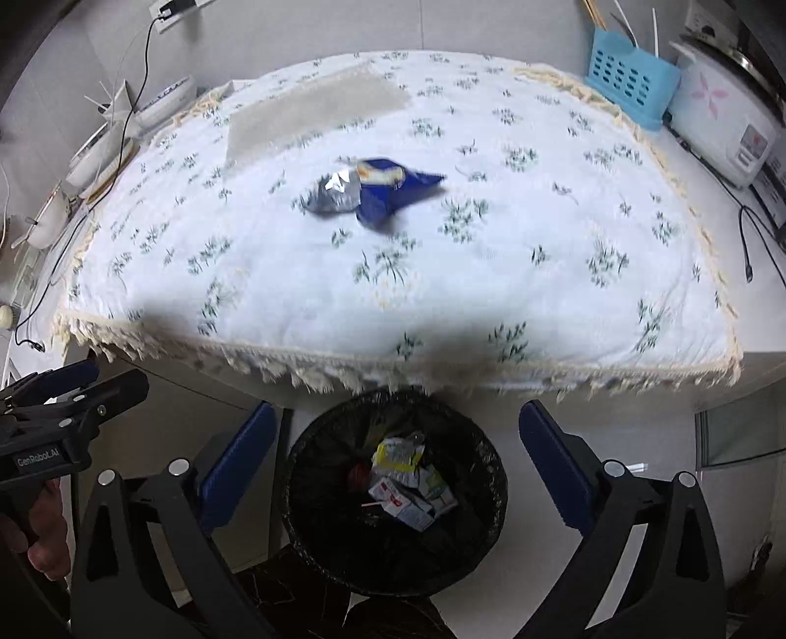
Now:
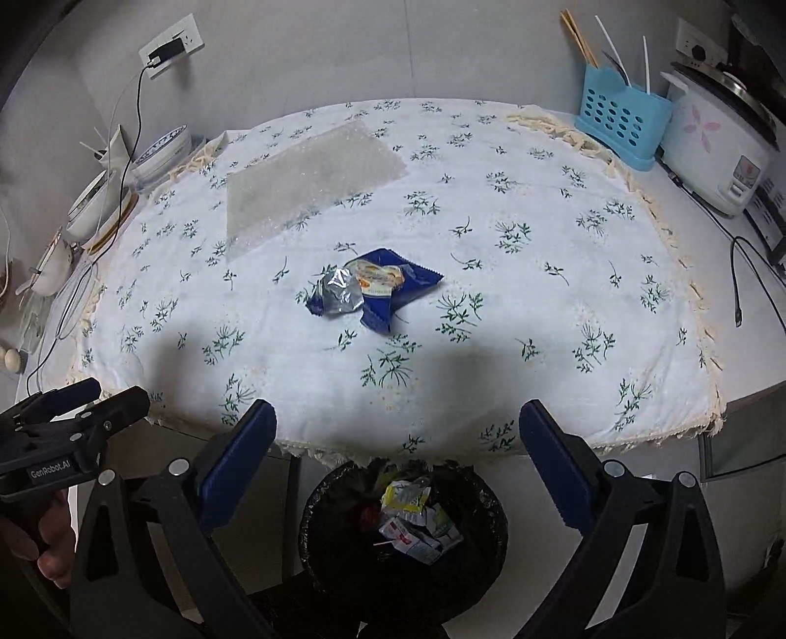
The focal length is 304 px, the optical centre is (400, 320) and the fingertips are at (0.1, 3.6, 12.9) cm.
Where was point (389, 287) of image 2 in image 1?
[389, 178]
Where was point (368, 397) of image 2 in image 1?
[360, 293]
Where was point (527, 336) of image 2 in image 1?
[537, 243]
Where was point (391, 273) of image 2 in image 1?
[392, 171]
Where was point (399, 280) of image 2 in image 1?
[400, 176]
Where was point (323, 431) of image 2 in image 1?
[307, 330]
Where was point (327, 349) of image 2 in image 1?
[319, 246]
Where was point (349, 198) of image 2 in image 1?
[352, 123]
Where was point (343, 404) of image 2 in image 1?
[331, 300]
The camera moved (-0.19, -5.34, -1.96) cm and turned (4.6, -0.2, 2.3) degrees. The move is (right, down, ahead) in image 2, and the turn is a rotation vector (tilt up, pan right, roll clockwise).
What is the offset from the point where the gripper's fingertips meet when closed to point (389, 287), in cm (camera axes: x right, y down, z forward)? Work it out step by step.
In image 1: (389, 178)
Lens distortion: too large to triangulate
Depth: about 20.5 cm
Right of the camera = (x - centre x) * depth / focal length = (389 - 400) * 20.5 / 304 = -0.7 cm
Down from the camera = (y - centre y) * depth / focal length = (287 - 320) * 20.5 / 304 = -2.2 cm
From the fingertips = (right, down, depth) - fingertips = (-0.7, -2.2, 20.5) - (0.1, 3.6, 12.9) = (-0.8, -5.8, 7.6) cm
Between the fingers? no
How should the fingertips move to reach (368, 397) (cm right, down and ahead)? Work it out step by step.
In image 1: (360, 293)
Lens distortion: small
Without the rotation = (360, 293) rotated by (-4.6, 0.2, -2.3) degrees = (361, 319)
Shift in y = 319 - 397 = -78 px
Pixels from centre = 319 - 320 = -1 px
Depth = (focal length * move down - pixels from centre * move ahead) / shift = (304 * (-5.34) - (-1) * (-1.96)) / (-78) = (-1623.36 - 1.96) / (-78) = -1625.32 / (-78) = 20.8 cm
Right of the camera: about -2.3 cm
Down from the camera: about 5.4 cm
From the fingertips = (right, down, depth) - fingertips = (-2.3, 5.4, 20.8) - (0.1, 3.6, 12.9) = (-2.4, 1.8, 7.9) cm
Between the fingers? no
